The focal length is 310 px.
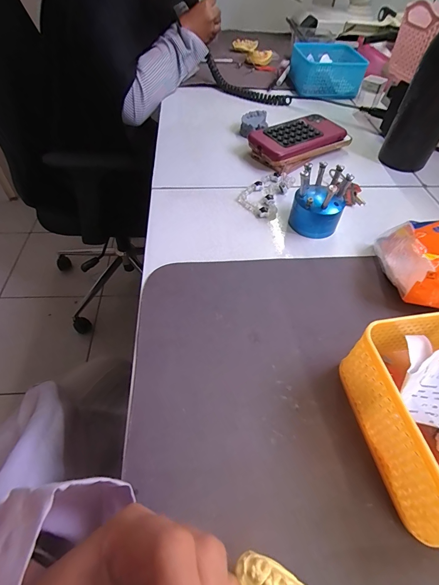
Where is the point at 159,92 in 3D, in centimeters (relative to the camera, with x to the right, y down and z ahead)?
(-11.9, -39.2, 61.3)

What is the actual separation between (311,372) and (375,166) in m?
0.389

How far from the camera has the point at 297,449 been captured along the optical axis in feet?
0.750

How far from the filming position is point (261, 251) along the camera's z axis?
14.03 inches

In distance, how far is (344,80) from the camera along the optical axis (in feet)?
2.070

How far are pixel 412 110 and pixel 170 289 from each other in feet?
1.391

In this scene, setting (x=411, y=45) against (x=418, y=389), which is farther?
(x=411, y=45)

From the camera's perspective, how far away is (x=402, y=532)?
20.1cm

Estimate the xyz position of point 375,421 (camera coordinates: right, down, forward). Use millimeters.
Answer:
(109, 90, 218)

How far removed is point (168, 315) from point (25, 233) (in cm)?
149.1

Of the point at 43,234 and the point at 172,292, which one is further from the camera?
the point at 43,234

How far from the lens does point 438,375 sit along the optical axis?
9.82 inches

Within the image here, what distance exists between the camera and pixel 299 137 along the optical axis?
0.468 meters

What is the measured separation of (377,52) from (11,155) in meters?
0.933

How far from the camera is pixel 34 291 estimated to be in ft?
4.196

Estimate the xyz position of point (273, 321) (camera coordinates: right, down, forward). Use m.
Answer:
(0.052, 0.028, 0.299)

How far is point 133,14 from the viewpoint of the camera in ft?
1.899

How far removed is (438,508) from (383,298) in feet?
0.622

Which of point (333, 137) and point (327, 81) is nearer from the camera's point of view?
point (333, 137)

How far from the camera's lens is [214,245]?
1.185ft

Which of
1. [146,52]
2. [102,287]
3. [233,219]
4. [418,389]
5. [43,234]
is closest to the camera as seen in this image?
[418,389]

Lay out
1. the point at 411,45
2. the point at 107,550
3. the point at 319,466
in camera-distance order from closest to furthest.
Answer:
1. the point at 107,550
2. the point at 319,466
3. the point at 411,45

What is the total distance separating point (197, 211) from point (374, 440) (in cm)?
30.6
